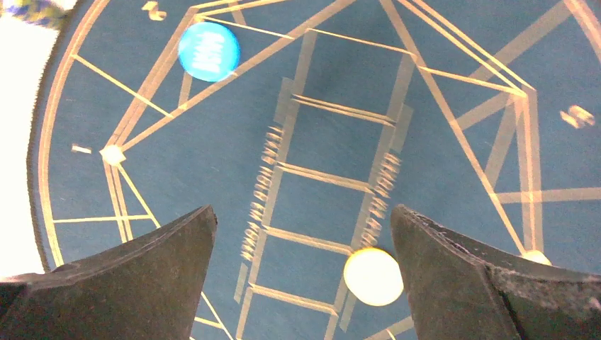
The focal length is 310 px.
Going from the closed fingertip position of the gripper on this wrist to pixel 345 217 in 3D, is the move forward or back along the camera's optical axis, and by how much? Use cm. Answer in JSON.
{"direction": "forward", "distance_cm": 13.8}

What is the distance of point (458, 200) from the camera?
0.909 feet

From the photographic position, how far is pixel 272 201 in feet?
0.955

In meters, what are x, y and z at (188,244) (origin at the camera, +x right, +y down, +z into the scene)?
(-0.043, 0.027, 0.114)

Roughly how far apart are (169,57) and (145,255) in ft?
0.815

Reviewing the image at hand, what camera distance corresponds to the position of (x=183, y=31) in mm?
277

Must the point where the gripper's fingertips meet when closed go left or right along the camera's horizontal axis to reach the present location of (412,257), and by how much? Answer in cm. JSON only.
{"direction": "right", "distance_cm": 4.3}

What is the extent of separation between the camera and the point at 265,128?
28.3 cm

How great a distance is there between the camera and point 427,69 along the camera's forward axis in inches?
10.43

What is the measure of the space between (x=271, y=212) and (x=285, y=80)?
0.405ft

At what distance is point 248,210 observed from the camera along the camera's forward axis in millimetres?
294

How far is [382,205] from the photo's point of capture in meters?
0.283

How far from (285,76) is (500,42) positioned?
0.186 metres

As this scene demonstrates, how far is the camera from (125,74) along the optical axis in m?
0.287

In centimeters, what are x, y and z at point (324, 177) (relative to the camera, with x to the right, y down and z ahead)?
(1.9, 0.4, 28.4)

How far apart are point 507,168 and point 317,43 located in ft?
0.662

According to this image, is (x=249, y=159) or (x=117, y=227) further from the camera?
(x=117, y=227)

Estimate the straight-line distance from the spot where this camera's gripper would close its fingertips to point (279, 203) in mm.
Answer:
143

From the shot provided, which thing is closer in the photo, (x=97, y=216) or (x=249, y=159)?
(x=249, y=159)

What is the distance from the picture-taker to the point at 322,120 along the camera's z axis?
10.93 inches

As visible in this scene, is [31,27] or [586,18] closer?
[586,18]

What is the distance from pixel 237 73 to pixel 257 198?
0.117 m

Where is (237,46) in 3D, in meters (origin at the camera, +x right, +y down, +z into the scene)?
(-0.059, -0.114, 0.274)

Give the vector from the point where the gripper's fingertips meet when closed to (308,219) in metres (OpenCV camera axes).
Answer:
(0.006, 0.026, 0.141)

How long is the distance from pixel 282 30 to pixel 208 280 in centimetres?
24.9
